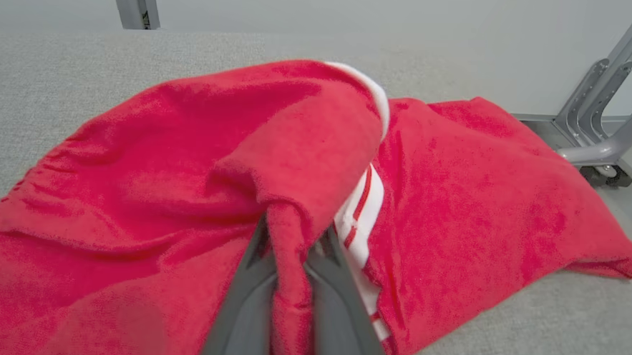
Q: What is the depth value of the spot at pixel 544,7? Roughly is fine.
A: It's 26 in away.
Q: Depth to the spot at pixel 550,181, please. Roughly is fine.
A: 9 in or so.
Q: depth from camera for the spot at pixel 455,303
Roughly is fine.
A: About 7 in from the camera.
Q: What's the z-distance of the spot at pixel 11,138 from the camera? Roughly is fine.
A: Close to 8 in.
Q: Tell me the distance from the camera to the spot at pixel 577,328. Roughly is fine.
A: It's roughly 8 in from the lens.
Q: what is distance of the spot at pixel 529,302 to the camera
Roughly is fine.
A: I'd say 8 in.
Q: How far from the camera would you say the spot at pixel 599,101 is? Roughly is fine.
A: Maybe 34 in.
